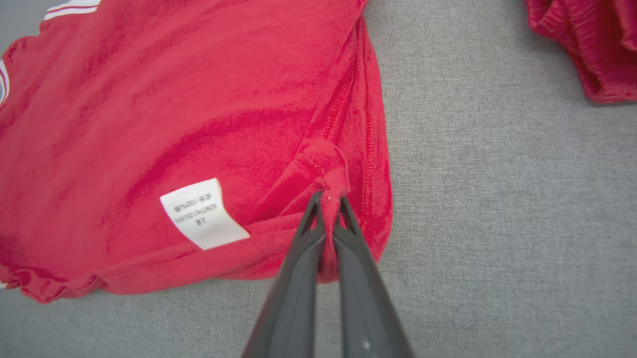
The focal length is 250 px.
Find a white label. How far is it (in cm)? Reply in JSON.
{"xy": [193, 204], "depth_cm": 15.8}
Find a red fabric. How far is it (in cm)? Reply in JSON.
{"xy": [175, 93], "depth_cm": 19.1}
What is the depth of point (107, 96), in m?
0.20
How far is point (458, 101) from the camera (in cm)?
16.0
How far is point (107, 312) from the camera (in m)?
0.16
